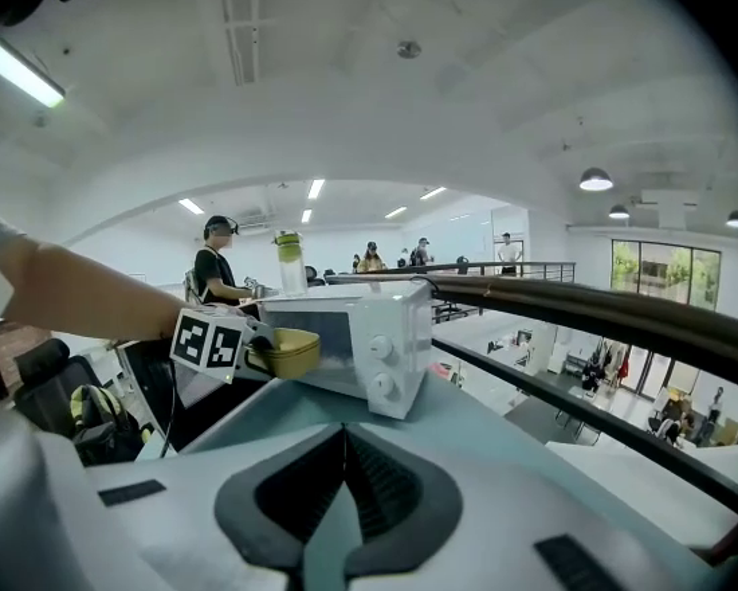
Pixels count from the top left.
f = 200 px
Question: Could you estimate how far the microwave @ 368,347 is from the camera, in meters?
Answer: The depth is 0.37 m.

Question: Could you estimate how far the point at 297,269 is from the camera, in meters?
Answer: The depth is 0.53 m.

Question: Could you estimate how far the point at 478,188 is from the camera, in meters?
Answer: The depth is 3.05 m.

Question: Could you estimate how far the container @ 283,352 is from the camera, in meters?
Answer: The depth is 0.33 m.

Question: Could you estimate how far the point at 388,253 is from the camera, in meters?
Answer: The depth is 6.35 m.

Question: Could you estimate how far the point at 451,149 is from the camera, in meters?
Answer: The depth is 2.65 m.

